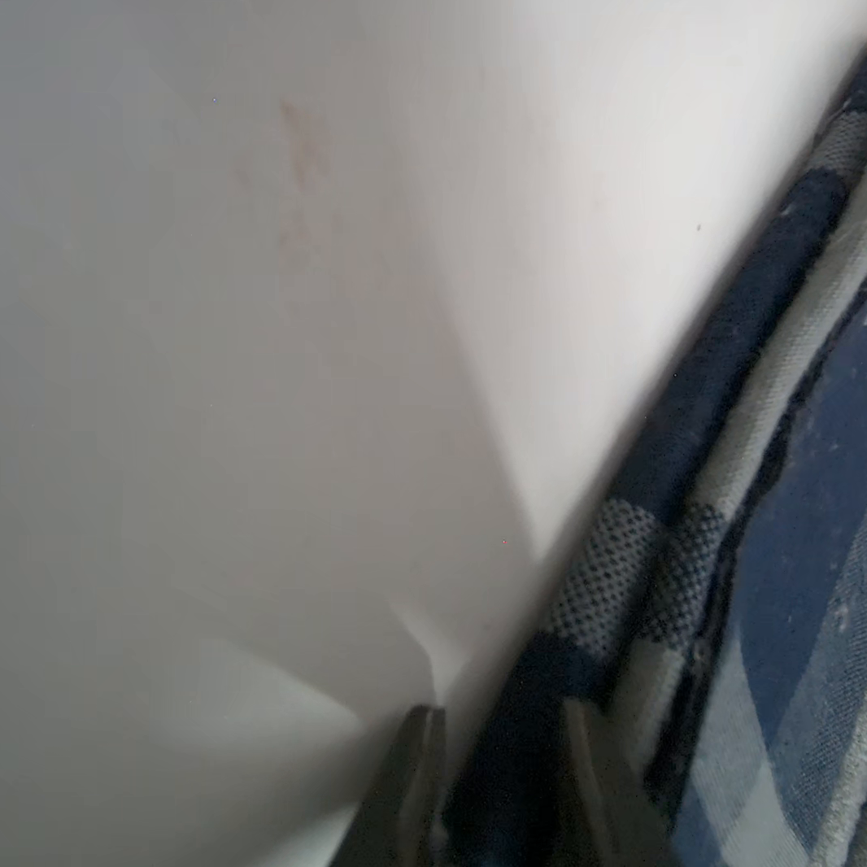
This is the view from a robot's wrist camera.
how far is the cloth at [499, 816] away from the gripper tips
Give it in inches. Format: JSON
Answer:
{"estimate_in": 0.5}
